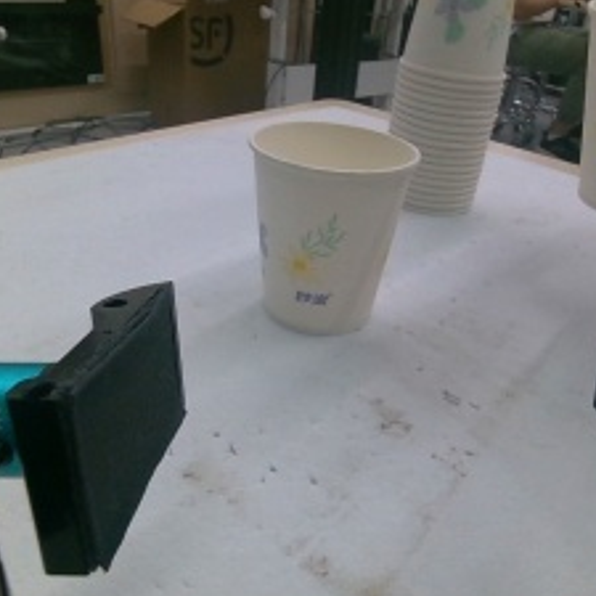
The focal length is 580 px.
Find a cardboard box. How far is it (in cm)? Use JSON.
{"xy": [205, 27], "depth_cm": 233.6}
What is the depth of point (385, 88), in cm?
225.1
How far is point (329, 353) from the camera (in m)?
0.255
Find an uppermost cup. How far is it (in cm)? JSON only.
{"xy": [456, 41], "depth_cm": 35.2}
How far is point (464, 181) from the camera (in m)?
0.400
